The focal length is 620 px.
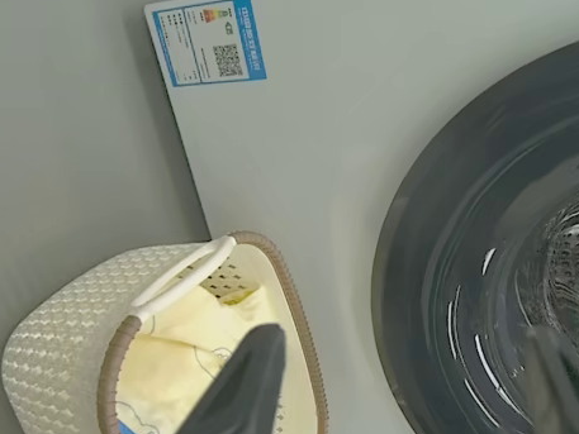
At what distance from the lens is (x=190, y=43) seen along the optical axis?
20.53 inches

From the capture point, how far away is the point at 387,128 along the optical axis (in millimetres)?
475

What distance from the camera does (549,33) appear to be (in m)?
0.39

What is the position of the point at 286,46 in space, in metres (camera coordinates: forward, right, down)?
(0.484, -0.001, -0.128)

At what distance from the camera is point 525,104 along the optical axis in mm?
399

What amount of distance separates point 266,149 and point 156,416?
0.23 m

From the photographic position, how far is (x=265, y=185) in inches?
21.41

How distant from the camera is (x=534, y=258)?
516 millimetres

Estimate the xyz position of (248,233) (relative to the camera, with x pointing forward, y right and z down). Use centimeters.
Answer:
(54.5, -3.3, 1.5)

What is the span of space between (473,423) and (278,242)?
0.24 m

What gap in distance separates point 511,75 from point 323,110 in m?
0.15

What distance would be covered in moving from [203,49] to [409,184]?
0.20 metres

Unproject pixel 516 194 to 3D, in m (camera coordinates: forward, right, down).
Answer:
(0.466, 0.175, -0.018)

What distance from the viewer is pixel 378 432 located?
0.61m

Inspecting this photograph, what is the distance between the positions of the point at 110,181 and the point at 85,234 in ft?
0.18

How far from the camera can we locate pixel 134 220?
24.96 inches

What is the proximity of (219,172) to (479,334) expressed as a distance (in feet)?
0.91

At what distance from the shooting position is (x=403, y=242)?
0.48m
